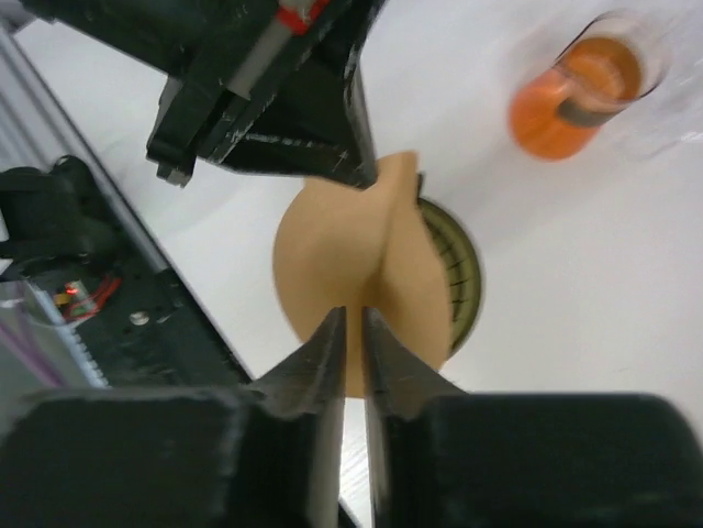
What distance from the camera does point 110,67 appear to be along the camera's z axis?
1.535 feet

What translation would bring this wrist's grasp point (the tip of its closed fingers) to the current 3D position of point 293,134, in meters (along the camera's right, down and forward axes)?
(-0.024, -0.069, 0.022)

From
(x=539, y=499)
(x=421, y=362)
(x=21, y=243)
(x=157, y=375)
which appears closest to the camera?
(x=539, y=499)

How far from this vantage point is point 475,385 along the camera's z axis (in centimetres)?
44.0

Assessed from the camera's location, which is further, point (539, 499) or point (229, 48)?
point (229, 48)

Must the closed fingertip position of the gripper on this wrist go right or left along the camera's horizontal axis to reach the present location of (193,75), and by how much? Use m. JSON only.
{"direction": "left", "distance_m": 0.043}

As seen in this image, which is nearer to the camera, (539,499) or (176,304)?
(539,499)

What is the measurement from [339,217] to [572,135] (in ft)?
0.98

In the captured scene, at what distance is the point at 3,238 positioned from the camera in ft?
1.01

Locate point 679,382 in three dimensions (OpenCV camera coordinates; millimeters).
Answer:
(332, 119, 437)

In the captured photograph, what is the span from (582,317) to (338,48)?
41.2cm

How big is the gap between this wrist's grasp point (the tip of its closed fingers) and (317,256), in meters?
0.07

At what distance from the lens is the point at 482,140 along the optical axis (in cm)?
45.4

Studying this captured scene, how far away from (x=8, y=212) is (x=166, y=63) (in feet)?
0.90

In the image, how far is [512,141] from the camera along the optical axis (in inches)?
17.86

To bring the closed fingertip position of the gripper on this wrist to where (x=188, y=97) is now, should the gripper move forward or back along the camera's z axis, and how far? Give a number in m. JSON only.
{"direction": "back", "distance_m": 0.027}

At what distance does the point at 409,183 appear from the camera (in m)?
0.22

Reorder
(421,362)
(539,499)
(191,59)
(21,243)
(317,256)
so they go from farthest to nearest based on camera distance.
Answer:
(21,243)
(317,256)
(191,59)
(421,362)
(539,499)

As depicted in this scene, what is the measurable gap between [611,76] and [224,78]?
376 millimetres

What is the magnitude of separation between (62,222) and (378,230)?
27.4 centimetres

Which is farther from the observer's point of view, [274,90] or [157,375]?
[157,375]

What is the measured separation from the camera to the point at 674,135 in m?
0.45

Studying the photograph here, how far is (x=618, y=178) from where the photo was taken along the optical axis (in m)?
0.45

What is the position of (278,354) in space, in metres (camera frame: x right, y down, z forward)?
(-0.081, 0.091, 0.446)

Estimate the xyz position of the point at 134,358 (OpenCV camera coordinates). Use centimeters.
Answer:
(-23.1, 9.5, 44.3)

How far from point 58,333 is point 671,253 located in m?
0.65

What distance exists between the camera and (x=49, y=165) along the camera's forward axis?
46.1 centimetres
